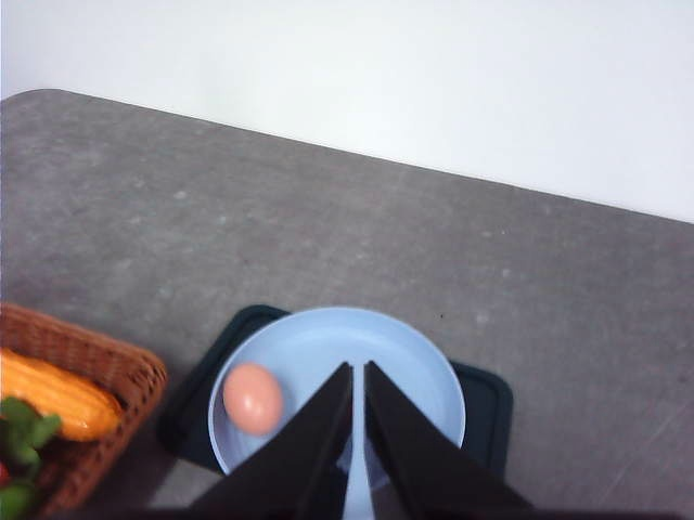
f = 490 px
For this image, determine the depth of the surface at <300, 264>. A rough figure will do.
0.55 meters
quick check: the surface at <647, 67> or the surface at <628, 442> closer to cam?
the surface at <628, 442>
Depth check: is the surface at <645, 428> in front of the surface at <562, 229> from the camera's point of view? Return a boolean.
true
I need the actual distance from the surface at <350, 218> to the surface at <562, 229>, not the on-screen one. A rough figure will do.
0.27 meters
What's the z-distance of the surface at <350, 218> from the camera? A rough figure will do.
0.62 meters
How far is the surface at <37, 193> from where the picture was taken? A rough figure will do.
0.62 meters
